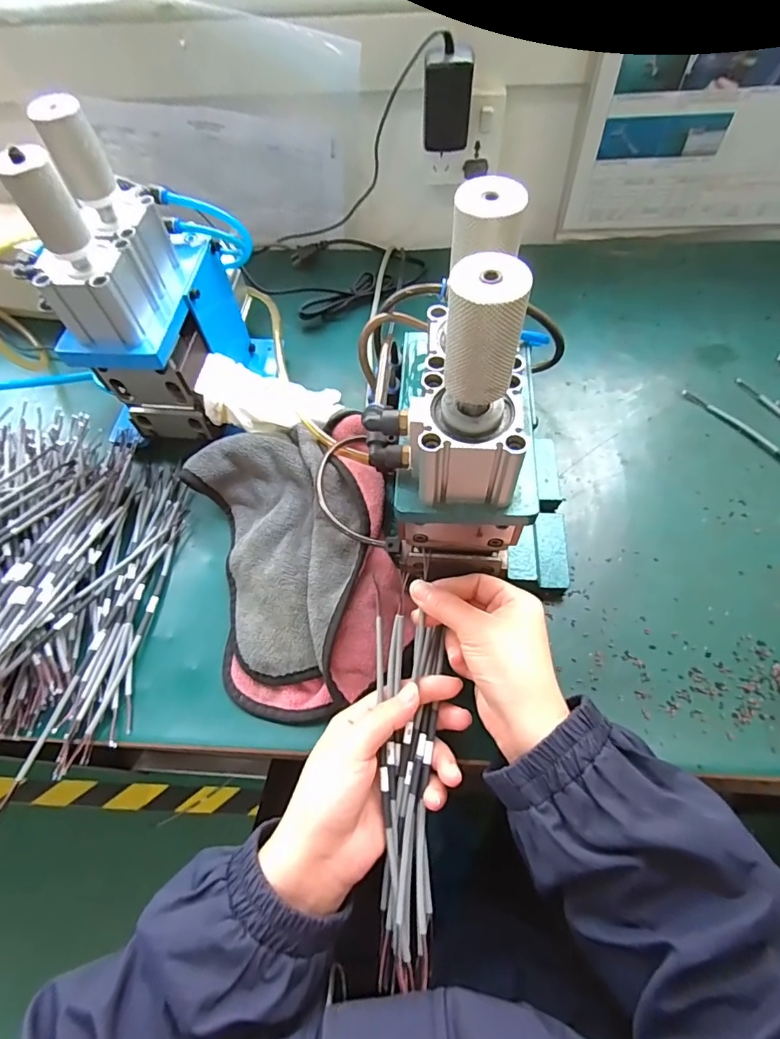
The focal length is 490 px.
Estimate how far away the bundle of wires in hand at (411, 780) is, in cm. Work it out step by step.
Opposite edges: (400, 611), (397, 992)
Physical span ≈ 25.4 cm
Span in pixels = √((400 − 397)² + (992 − 611)²) = 381 px
Depth = focal length × physical span / span in pixels = 490 × 25.4 / 381 = 32.7 cm
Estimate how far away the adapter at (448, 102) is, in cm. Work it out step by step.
Opposite edges: (446, 53), (443, 154)
Physical span ≈ 10.2 cm
Span in pixels = √((446 − 443)² + (154 − 53)²) = 101 px
Depth = focal length × physical span / span in pixels = 490 × 10.2 / 101 = 49.5 cm
